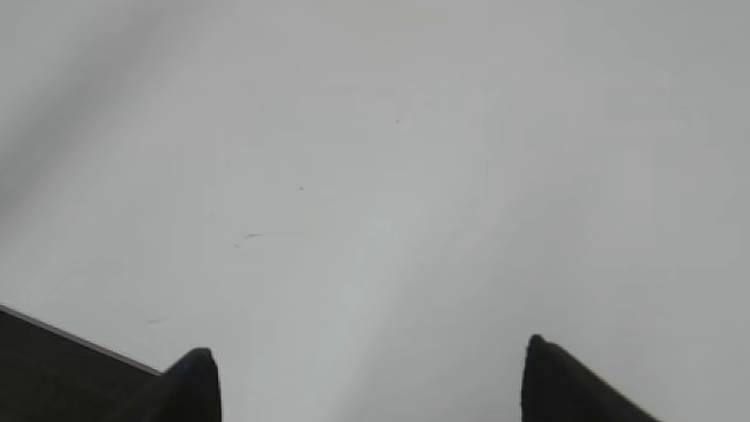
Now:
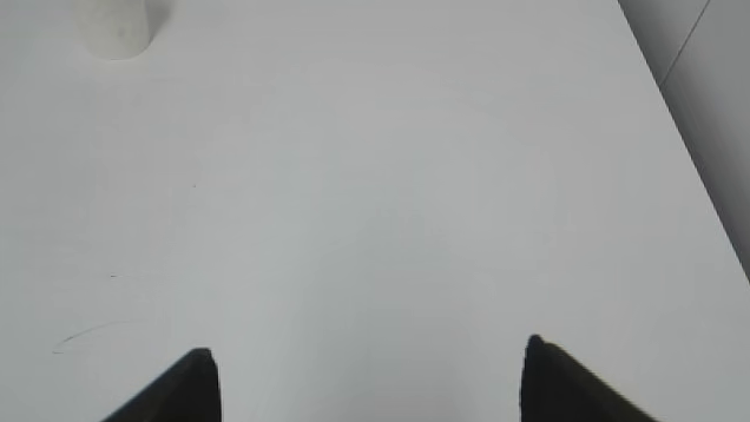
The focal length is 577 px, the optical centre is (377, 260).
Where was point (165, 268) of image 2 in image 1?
[347, 199]
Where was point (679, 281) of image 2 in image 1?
out of view
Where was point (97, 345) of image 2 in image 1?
[269, 254]
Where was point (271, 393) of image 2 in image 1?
[413, 356]
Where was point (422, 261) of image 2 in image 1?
[607, 273]
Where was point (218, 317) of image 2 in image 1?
[383, 264]
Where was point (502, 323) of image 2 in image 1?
[679, 371]
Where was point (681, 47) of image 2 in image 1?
out of view
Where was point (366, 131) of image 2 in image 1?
[586, 112]
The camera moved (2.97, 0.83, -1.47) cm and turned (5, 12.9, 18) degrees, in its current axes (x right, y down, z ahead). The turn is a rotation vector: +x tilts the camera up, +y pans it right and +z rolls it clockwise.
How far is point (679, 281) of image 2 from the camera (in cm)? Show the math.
Match in image 1: out of view, so can't triangulate
Estimated depth ≈ 40.4 cm
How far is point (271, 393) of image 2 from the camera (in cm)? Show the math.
Match in image 1: (413, 356)
Lens distortion: small
With the camera's turn undone = (413, 356) rotated by (-5, -12.9, -18) degrees = (321, 413)
Shift in x = 321 − 271 = 50 px
Pixels from centre = 321 − 377 = -56 px
Depth = (focal length × move right − pixels from centre × move ahead) / shift = (577 × 2.97 − (-56) × (-1.47)) / 50 = (1713.69 − 82.32) / 50 = 1631.37 / 50 = 32.6 cm
